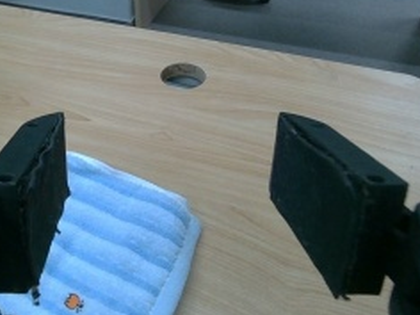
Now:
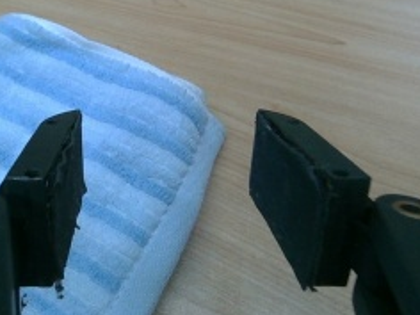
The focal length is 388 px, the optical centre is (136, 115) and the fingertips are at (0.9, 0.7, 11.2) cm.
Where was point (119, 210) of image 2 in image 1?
[141, 276]
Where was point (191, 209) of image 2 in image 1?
[183, 273]
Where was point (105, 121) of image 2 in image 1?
[129, 221]
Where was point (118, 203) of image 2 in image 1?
[140, 272]
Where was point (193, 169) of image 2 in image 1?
[183, 250]
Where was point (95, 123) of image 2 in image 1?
[122, 223]
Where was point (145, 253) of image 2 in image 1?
[157, 300]
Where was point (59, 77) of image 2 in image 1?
[97, 193]
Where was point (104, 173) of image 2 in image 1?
[130, 253]
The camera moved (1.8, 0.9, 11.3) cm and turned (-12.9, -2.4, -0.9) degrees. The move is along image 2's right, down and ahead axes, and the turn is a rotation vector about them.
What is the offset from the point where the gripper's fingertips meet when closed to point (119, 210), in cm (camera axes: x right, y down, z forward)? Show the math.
In image 1: (141, 276)
Lens distortion: small
Without the rotation = (141, 276) rotated by (12.9, 2.4, 0.9) degrees = (155, 181)
Parallax in x = 155 - 119 = 36 px
Pixels from centre = 155 - 136 = 19 px
Depth = (focal length * move right - pixels from centre * move ahead) / parallax = (388 * 1.8 - 19 * 11.3) / 36 = (698.4 - 214.7) / 36 = 483.7 / 36 = 13.4 cm
Right of the camera = (x - centre x) * depth / focal length = (119 - 136) * 13.4 / 388 = -0.6 cm
Down from the camera = (y - centre y) * depth / focal length = (210 - 115) * 13.4 / 388 = 3.3 cm
From the fingertips = (right, down, depth) - fingertips = (-0.6, 3.3, 13.4) - (0.9, 0.7, 11.2) = (-1.5, 2.6, 2.2) cm
Between the fingers? no
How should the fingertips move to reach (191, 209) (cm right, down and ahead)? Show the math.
In image 1: (183, 273)
Lens distortion: small
Without the rotation = (183, 273) rotated by (12.9, 2.4, 0.9) degrees = (195, 180)
Parallax in y = 180 - 209 = -29 px
Pixels from centre = 180 - 115 = 65 px
Depth = (focal length * move down - pixels from centre * move ahead) / parallax = (388 * 0.9 - 65 * 11.3) / (-29) = (349.2 - 734.5) / (-29) = -385.3 / (-29) = 13.3 cm
Right of the camera = (x - centre x) * depth / focal length = (191 - 136) * 13.3 / 388 = 1.9 cm
Down from the camera = (y - centre y) * depth / focal length = (209 - 115) * 13.3 / 388 = 3.2 cm
From the fingertips = (right, down, depth) - fingertips = (1.9, 3.2, 13.3) - (0.9, 0.7, 11.2) = (1.0, 2.5, 2.1) cm
Between the fingers? no
